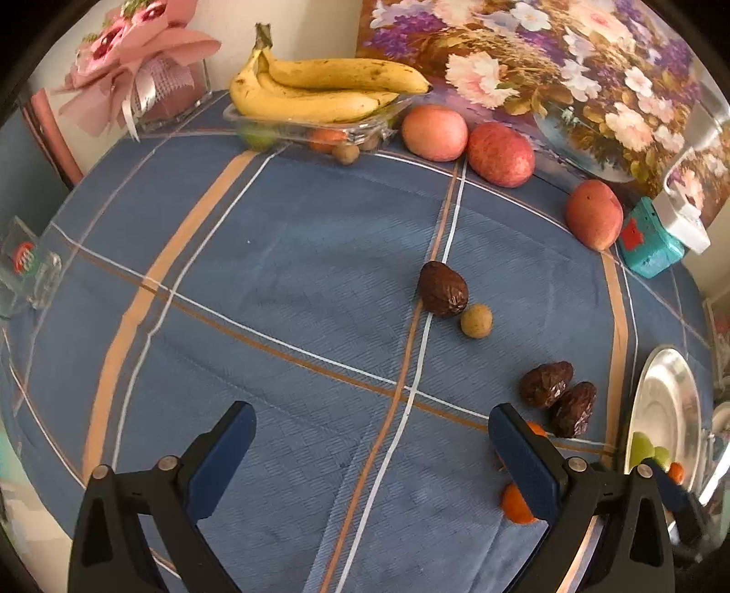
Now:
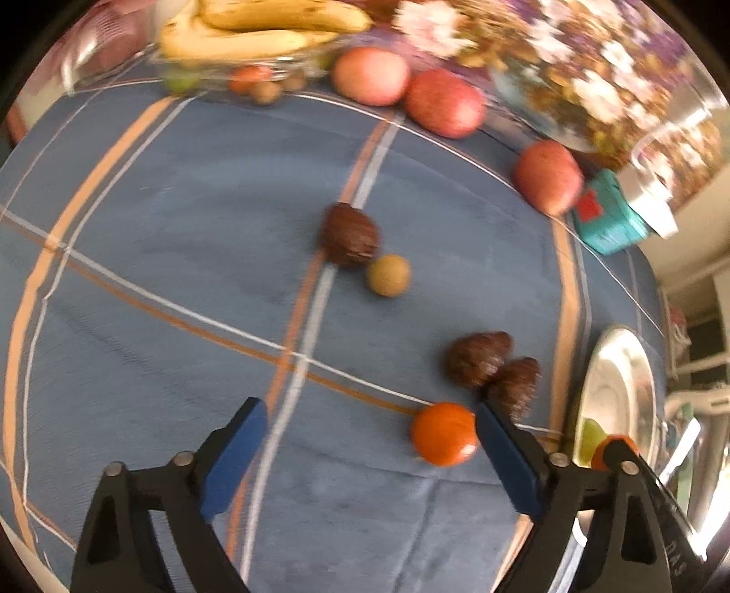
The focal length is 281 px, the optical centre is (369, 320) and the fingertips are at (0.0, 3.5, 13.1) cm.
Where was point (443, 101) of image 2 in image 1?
[500, 156]
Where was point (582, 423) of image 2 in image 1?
[632, 437]
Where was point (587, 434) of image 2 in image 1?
[637, 446]
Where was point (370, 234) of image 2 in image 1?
[463, 289]
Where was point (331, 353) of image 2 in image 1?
[433, 386]
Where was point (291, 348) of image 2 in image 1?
[403, 383]
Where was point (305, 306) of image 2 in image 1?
[411, 349]
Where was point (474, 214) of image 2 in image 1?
[536, 259]
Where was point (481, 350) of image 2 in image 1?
[549, 377]
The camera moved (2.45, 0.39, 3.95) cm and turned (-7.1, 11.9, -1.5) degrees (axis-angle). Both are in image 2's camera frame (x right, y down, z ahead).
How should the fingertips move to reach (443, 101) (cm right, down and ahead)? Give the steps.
Match in image 1: (500, 156)
Lens distortion: too large to triangulate
Depth by eye ≈ 19.0 cm
Right of the camera ≈ 6.7 cm
Down from the camera ≈ -19.7 cm
From the fingertips = (right, down, depth) - fingertips = (6.7, -19.7, 19.0) - (0.0, 3.5, 13.1) = (6.7, -23.2, 5.9) cm
Is that point where the fingertips would close? no
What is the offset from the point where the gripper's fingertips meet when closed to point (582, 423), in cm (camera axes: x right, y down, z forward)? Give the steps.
Match in image 1: (632, 437)
Lens distortion: too large to triangulate
Depth by eye ≈ 16.8 cm
Right of the camera ≈ 17.4 cm
Down from the camera ≈ 8.5 cm
From the fingertips = (right, down, depth) - fingertips = (17.4, 8.5, 16.8) - (0.0, 3.5, 13.1) = (17.4, 5.0, 3.7) cm
Is that point where the fingertips would close? no
